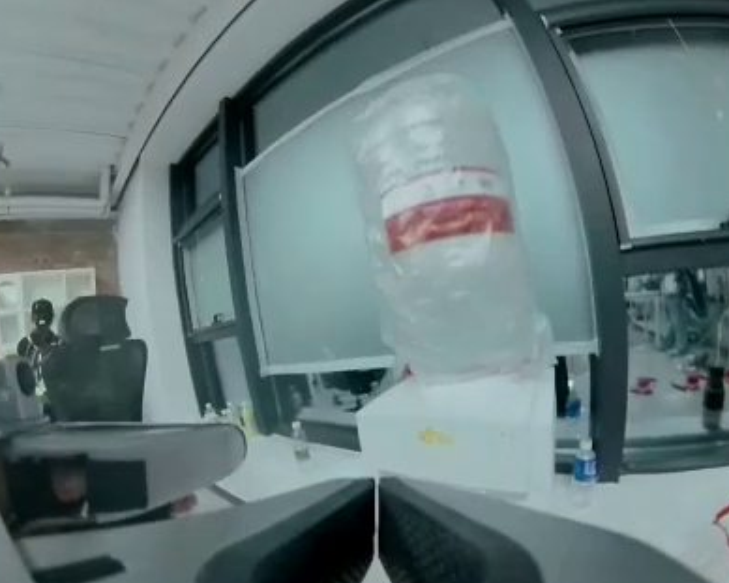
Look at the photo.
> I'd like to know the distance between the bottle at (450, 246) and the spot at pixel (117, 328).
1.280 m
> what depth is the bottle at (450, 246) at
0.374 m
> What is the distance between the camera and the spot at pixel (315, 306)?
1.323 m
